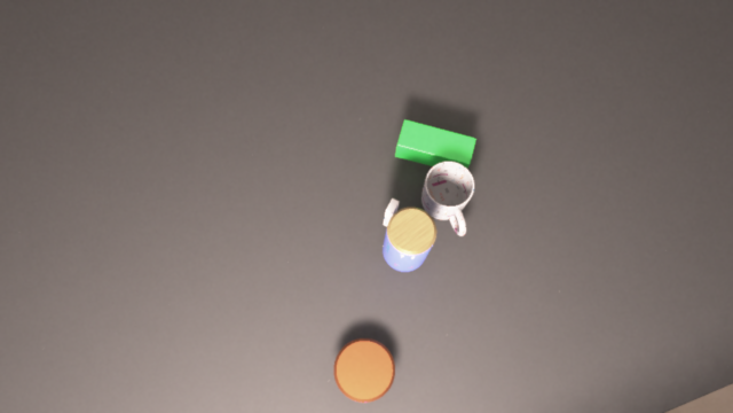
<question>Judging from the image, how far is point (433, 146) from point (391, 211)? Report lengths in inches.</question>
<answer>5.3 inches</answer>
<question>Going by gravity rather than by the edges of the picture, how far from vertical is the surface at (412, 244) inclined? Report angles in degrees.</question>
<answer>89 deg</answer>
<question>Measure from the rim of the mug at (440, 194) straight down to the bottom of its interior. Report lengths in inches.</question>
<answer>2.6 inches</answer>
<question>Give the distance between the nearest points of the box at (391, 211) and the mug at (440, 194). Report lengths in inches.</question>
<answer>1.7 inches</answer>
